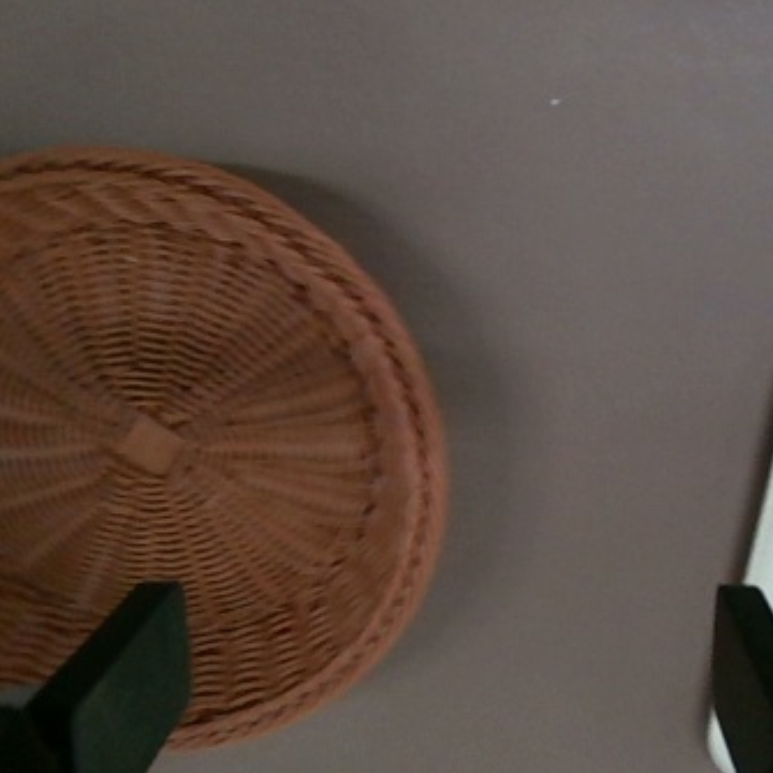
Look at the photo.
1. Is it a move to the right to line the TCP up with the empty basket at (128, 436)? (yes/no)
no
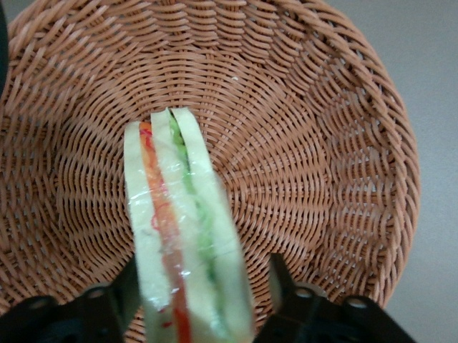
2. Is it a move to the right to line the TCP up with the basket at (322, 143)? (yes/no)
yes
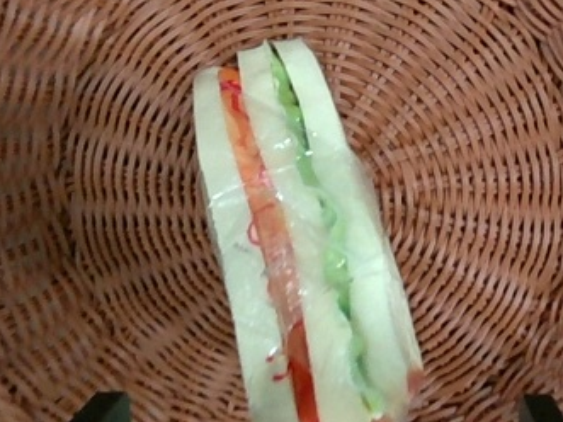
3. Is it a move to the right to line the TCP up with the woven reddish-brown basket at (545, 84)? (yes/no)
yes
